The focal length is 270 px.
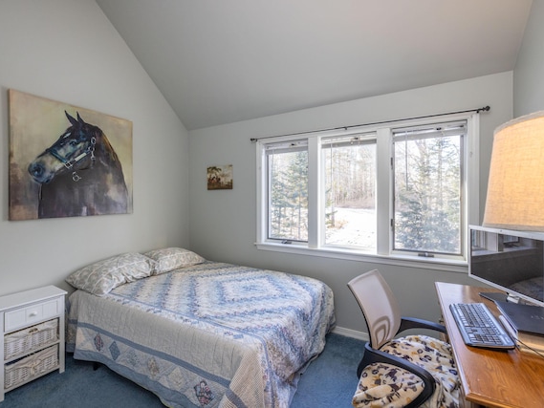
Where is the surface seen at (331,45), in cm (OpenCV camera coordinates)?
(51, -137, 230)

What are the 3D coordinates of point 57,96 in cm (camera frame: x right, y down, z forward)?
(-195, -97, 235)

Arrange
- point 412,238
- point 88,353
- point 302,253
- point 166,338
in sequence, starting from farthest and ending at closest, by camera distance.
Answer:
point 302,253 > point 412,238 > point 88,353 > point 166,338

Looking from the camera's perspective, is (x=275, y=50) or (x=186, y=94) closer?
(x=275, y=50)

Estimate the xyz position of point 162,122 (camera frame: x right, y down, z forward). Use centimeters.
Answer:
(-143, -105, 338)

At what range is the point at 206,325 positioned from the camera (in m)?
1.70

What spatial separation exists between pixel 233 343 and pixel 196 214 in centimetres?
249

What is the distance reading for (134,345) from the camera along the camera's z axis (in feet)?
6.10

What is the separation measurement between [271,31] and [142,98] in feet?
5.73

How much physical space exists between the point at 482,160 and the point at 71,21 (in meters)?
3.86

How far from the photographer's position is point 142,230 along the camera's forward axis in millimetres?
3134

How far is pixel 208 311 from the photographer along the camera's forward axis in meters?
1.90

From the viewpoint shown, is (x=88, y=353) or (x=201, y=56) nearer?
(x=88, y=353)

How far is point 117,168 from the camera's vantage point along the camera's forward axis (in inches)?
111

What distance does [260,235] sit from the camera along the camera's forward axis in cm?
326

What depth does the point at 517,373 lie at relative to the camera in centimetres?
92

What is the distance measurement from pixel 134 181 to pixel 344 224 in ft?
7.99

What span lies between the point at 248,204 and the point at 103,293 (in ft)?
5.78

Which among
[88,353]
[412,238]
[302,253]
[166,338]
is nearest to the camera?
[166,338]

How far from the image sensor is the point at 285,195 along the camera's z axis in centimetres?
319

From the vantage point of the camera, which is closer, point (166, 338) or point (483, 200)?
point (166, 338)

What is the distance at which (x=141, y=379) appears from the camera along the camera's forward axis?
1804mm

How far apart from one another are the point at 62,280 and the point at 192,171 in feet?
6.48
